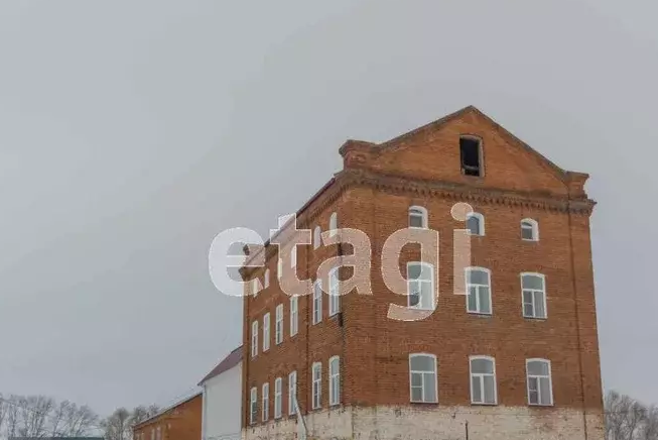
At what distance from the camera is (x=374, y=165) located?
97.3ft

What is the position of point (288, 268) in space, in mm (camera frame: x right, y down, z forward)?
(-1701, 2070, 36359)

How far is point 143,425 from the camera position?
68.3 metres

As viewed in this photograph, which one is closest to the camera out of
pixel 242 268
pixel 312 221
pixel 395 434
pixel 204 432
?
pixel 395 434

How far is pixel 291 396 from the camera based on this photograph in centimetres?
3411

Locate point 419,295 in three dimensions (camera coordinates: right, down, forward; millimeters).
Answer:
(3105, 2569, 29313)

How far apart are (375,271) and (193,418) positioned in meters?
30.8

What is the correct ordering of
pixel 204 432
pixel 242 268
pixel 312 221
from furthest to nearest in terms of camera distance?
pixel 204 432 > pixel 242 268 > pixel 312 221

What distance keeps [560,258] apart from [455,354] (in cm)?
586

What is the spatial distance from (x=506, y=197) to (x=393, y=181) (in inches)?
177

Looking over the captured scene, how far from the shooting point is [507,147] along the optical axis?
105ft

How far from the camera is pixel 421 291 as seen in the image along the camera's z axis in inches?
1157

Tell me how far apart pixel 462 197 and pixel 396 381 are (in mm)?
7140

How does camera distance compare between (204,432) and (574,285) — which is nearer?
(574,285)

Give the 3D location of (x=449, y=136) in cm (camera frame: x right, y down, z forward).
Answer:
(438, -301, 3120)

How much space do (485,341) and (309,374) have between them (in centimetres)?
675

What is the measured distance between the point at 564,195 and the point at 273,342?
14212 mm

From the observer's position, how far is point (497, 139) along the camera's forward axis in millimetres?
31920

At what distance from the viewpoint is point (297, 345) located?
3401cm

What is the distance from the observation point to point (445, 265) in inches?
1176

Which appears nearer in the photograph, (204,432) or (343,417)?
(343,417)

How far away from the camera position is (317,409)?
30412mm
